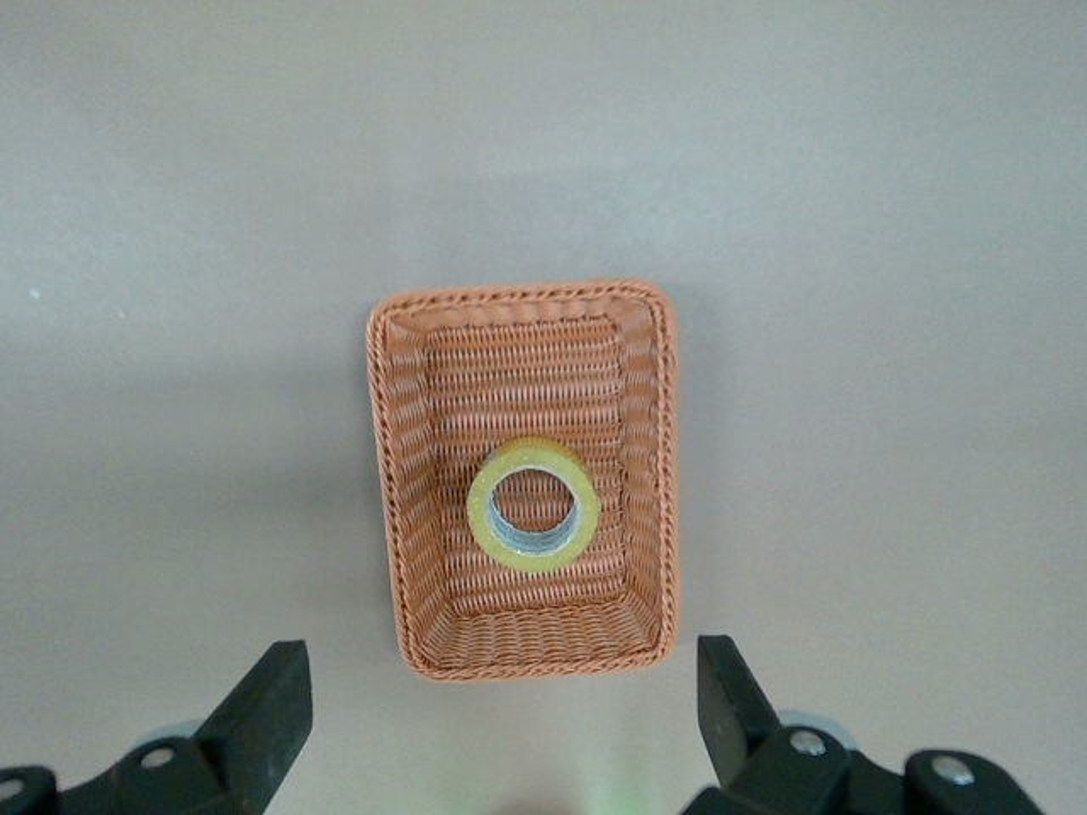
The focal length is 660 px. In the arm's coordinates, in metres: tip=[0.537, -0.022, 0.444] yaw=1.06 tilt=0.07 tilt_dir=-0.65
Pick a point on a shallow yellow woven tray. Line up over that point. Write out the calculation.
Shallow yellow woven tray: pixel (478, 369)
Spot straight below the gripper: (535, 390)
Offset right in the image ≈ -0.050 m
Offset up in the image ≈ 0.020 m
Image right, in the arm's axes = (cos(yaw), sin(yaw)) = (cos(1.06), sin(1.06)) = (0.489, 0.872)
Image up, in the arm's axes = (-sin(yaw), cos(yaw)) = (-0.872, 0.489)
Move = offset right * image right + offset up * image up = -0.050 * (0.489, 0.872) + 0.020 * (-0.872, 0.489) = (-0.042, -0.034) m
Target = tip + move = (0.537, -0.022) + (-0.042, -0.034) = (0.495, -0.056) m
Length of the move = sqrt((-0.042)^2 + (-0.034)^2) = 0.054 m
Lined up already (within 0.02 m)? 0.054 >= 0.02, so no
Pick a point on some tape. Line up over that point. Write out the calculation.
Tape: pixel (522, 550)
Spot straight below the gripper: (535, 390)
Offset right in the image ≈ -0.014 m
Offset up in the image ≈ -0.137 m
Image right, in the arm's axes = (cos(yaw), sin(yaw)) = (cos(1.06), sin(1.06)) = (0.489, 0.872)
Image up, in the arm's axes = (-sin(yaw), cos(yaw)) = (-0.872, 0.489)
Move = offset right * image right + offset up * image up = -0.014 * (0.489, 0.872) + (-0.137) * (-0.872, 0.489) = (0.113, -0.079) m
Target = tip + move = (0.537, -0.022) + (0.113, -0.079) = (0.650, -0.101) m
Length of the move = sqrt(0.113^2 + (-0.079)^2) = 0.138 m
Lined up already (within 0.02 m)? 0.138 >= 0.02, so no
